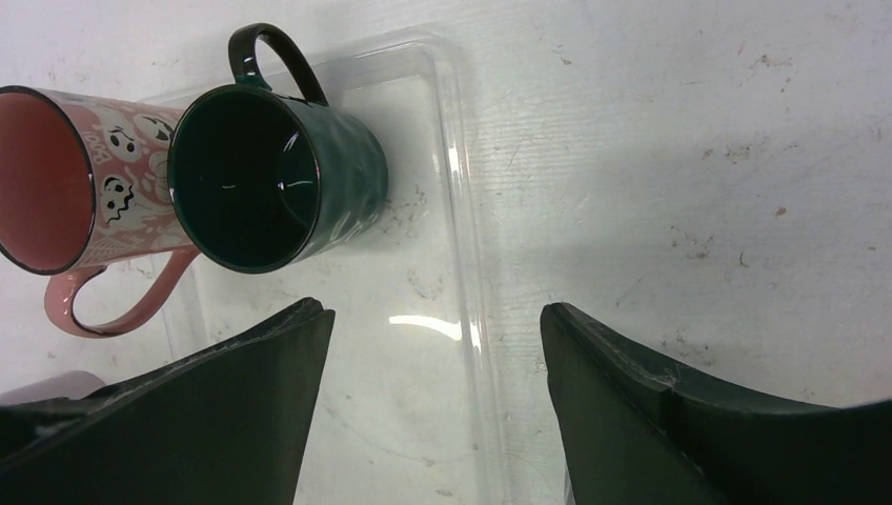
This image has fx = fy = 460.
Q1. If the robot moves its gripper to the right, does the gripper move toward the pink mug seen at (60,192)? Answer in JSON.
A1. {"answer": false}

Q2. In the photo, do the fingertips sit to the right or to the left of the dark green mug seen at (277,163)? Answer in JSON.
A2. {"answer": "right"}

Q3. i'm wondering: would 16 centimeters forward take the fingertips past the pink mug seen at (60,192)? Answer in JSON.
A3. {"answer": true}

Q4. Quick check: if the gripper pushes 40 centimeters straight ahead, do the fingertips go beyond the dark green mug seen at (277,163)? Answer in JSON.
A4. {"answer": true}

